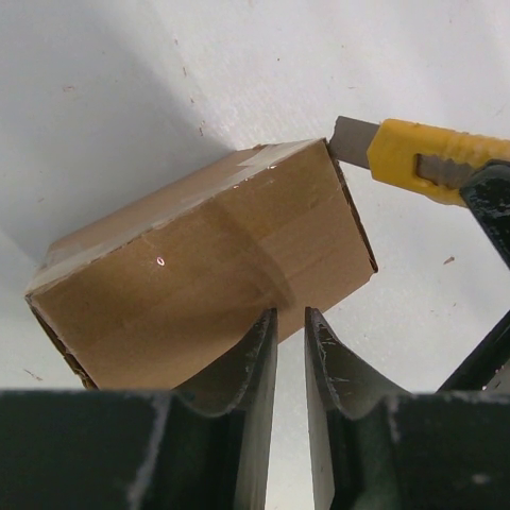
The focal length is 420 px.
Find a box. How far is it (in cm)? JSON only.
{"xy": [141, 296], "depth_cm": 13.3}
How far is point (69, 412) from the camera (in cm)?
3.3
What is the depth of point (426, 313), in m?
0.335
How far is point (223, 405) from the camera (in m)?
0.069
